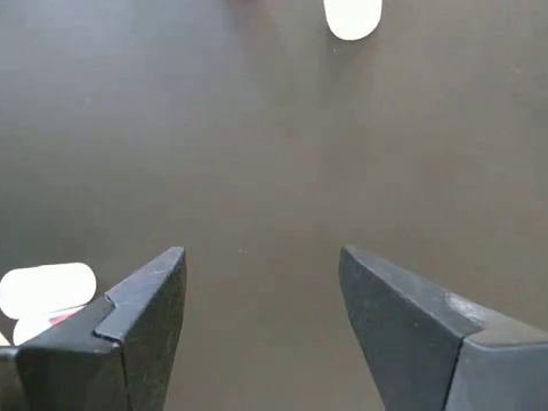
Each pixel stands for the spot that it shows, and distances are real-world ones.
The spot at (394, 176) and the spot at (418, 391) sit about 176 millimetres from each other.
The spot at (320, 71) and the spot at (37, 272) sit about 238 millimetres from each other.
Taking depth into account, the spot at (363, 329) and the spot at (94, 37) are 326 millimetres apart.
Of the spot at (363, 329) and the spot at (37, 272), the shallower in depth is the spot at (363, 329).
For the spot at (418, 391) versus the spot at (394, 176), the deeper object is the spot at (394, 176).
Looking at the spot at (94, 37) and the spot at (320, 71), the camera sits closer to the spot at (320, 71).
